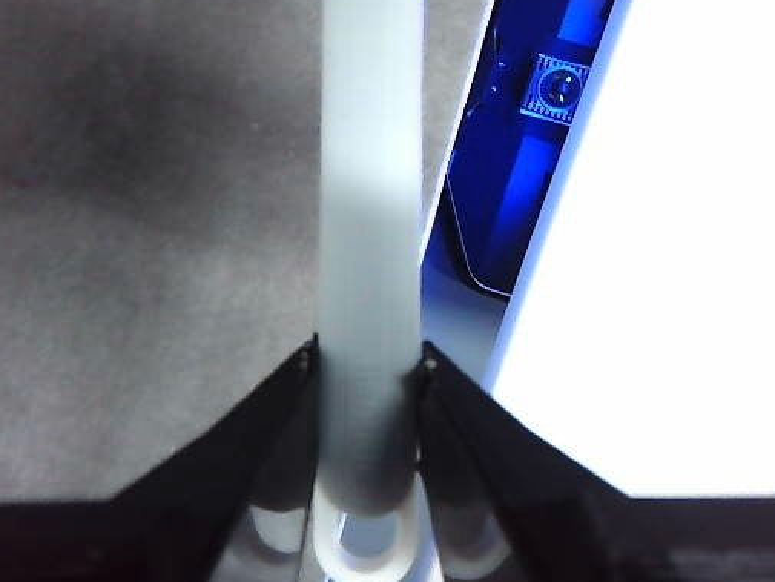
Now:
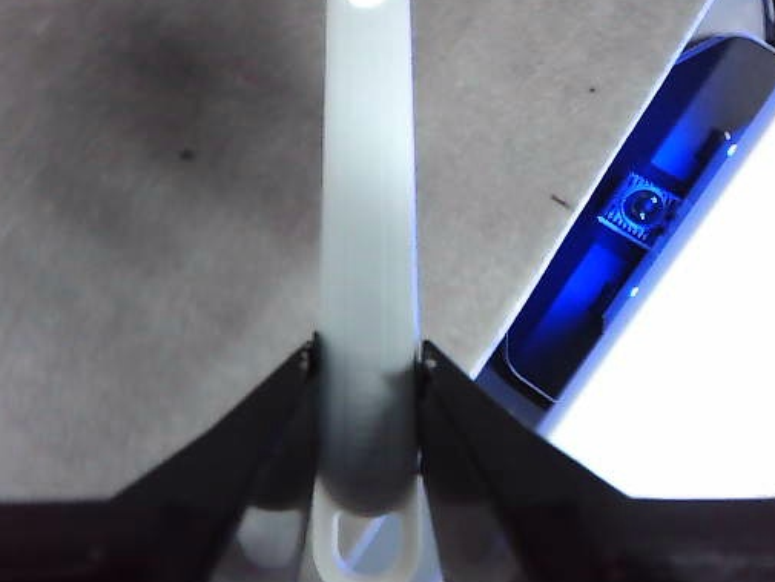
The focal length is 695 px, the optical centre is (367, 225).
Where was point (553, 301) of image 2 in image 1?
[499, 205]
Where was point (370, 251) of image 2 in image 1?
moved
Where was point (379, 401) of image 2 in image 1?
moved
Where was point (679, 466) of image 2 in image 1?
[605, 446]
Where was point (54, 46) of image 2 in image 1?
out of view
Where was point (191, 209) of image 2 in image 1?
[14, 347]
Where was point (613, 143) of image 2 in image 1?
[441, 146]
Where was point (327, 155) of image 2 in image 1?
moved
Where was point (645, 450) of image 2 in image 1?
[567, 441]
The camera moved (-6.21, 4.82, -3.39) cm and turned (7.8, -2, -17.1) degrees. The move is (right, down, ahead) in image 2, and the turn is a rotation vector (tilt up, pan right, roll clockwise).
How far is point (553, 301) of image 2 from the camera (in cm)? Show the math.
In image 1: (499, 205)
Lens distortion: small
Without the rotation = (499, 205) rotated by (-7.8, 2, 17.1) degrees = (511, 343)
Disparity in x = 511 - 553 = -42 px
Pixels from centre = 511 - 367 = 144 px
Depth = (focal length · move right - pixels from centre · move ahead) / disparity = (695 · (-6.21) - 144 · (-3.39)) / (-42) = (-4315.95 - (-488.16)) / (-42) = -3827.79 / (-42) = 91.1 cm
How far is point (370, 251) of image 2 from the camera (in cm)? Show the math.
In image 1: it moved, so can't triangulate
Depth ≈ 11.9 cm
